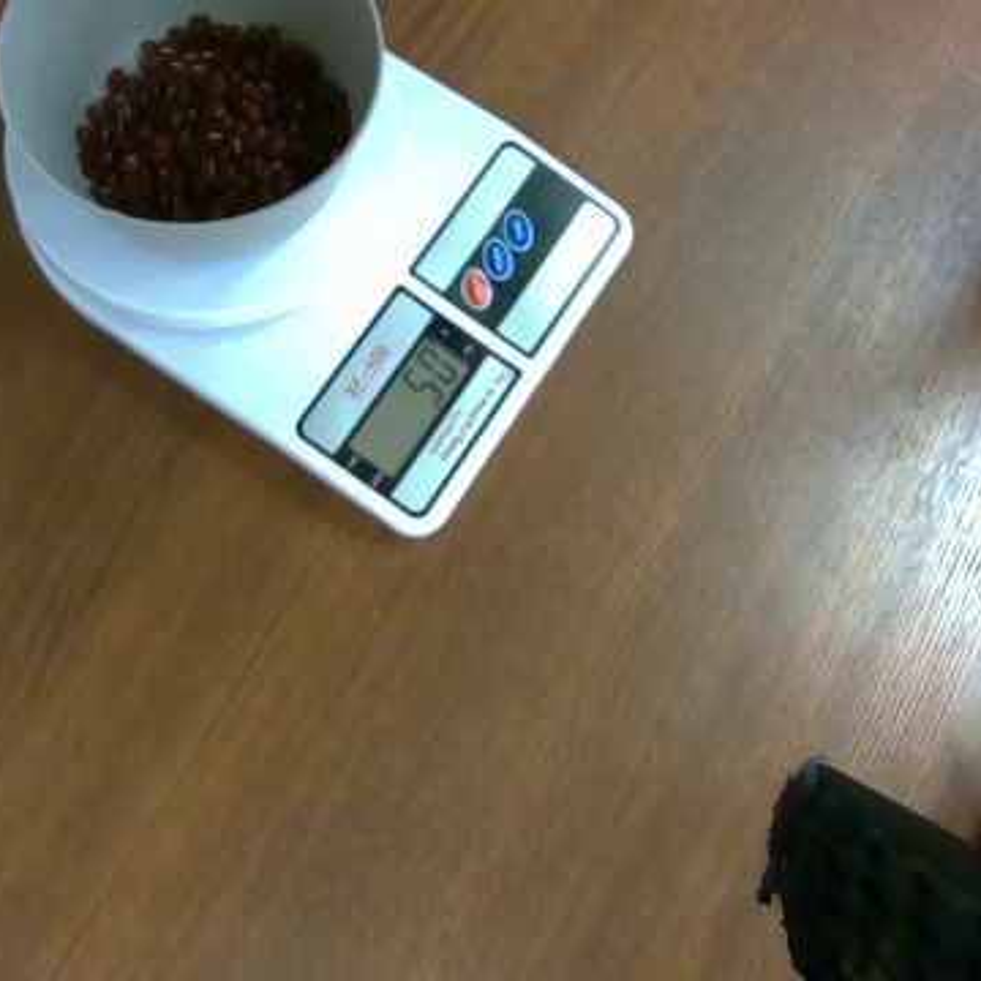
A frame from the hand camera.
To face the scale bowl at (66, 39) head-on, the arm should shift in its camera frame up.
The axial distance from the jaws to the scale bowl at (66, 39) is 0.263 m.
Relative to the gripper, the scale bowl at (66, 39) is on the left.
